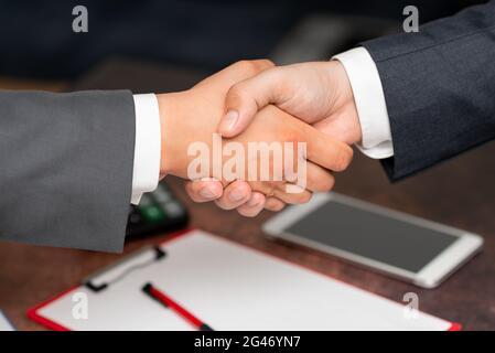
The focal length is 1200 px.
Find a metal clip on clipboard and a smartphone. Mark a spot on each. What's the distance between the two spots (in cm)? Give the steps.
Metal clip on clipboard: pixel (124, 267), depth: about 85.0 cm
Smartphone: pixel (376, 237), depth: about 88.5 cm
Offset in the image plane: about 18.4 cm
Depth offset = 88.5 - 85.0 = 3.5 cm
Distance = sqrt(offset in the image plane^2 + depth offset^2) = sqrt(18.4^2 + 3.5^2) = 18.7 cm
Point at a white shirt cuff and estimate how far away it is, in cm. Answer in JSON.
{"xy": [368, 103], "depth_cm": 88.2}
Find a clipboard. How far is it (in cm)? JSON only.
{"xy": [225, 296], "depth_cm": 82.0}
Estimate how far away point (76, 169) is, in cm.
78.7
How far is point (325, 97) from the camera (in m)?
0.89
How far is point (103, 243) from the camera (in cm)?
80.2
